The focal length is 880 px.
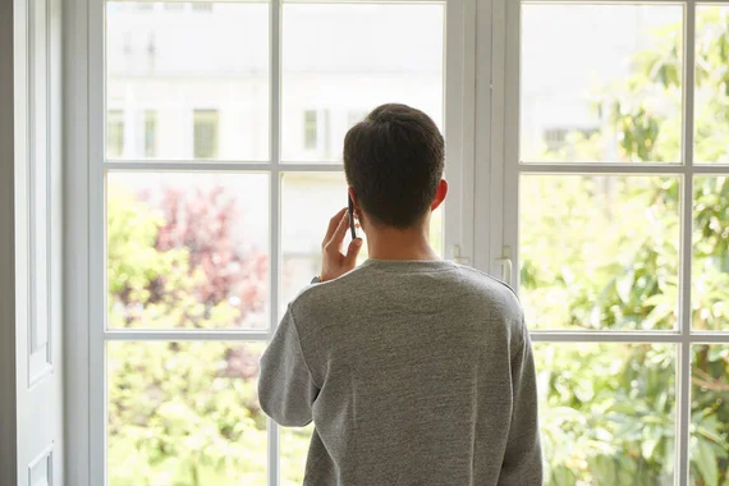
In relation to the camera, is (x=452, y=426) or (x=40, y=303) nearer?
(x=452, y=426)

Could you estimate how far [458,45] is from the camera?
2.03m

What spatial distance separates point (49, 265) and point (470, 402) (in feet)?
3.55

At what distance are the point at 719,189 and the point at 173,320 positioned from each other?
51.8 inches

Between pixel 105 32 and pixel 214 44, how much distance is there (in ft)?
0.82

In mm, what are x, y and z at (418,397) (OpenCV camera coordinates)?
(76, 216, 1240)

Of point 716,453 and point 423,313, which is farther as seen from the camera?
point 716,453

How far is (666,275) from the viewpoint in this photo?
2.07 metres

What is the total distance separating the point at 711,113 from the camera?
6.72 feet

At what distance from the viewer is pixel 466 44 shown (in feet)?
6.63

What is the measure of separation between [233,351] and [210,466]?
28 cm

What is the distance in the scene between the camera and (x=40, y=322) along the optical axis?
1.86 metres

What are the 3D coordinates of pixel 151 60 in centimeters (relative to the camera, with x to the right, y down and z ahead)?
(-49, -42, 205)

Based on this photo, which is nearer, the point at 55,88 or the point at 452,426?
the point at 452,426

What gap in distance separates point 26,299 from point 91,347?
33cm

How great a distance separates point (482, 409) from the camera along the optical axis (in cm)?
128

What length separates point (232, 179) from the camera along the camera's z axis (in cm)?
206

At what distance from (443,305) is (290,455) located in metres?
0.98

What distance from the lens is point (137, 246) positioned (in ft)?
6.78

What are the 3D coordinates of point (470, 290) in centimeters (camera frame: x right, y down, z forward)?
(15, 7, 126)

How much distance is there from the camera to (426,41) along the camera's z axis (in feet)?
6.73
